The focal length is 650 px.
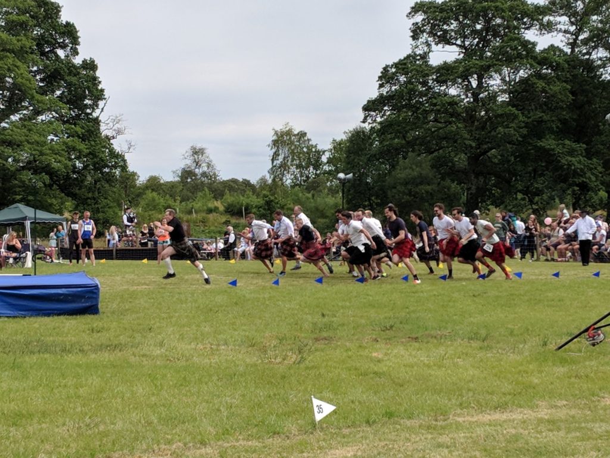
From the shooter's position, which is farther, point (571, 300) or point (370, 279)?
point (370, 279)

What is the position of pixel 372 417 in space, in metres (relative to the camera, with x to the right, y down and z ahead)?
(0.48, 1.36, 4.71)

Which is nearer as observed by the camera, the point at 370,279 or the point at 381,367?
the point at 381,367

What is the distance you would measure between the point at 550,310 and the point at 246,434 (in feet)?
22.4

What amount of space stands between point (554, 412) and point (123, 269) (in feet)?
51.2

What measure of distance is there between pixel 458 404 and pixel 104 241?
37210mm

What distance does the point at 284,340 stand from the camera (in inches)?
299

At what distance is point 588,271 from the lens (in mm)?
17203

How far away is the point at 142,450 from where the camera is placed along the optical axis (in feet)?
13.1

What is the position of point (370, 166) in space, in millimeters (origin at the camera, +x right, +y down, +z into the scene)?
(4421, -4260, 44125)

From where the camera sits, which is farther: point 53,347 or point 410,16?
point 410,16

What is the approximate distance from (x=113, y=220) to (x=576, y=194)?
95.1 ft

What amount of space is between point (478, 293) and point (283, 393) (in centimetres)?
733

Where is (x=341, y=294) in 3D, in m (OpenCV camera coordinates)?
(0.66, 1.19, 11.73)

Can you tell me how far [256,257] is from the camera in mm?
17391

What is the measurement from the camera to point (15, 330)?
804cm

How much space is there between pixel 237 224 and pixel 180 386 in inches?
1991

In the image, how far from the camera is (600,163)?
38812mm

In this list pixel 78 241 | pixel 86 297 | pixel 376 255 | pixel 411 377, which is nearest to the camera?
pixel 411 377

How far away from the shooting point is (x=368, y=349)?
23.4 feet

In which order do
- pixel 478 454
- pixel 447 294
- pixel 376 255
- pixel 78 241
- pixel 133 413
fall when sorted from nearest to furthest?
1. pixel 478 454
2. pixel 133 413
3. pixel 447 294
4. pixel 376 255
5. pixel 78 241

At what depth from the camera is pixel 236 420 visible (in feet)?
15.1

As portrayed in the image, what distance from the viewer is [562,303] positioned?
10.4 metres
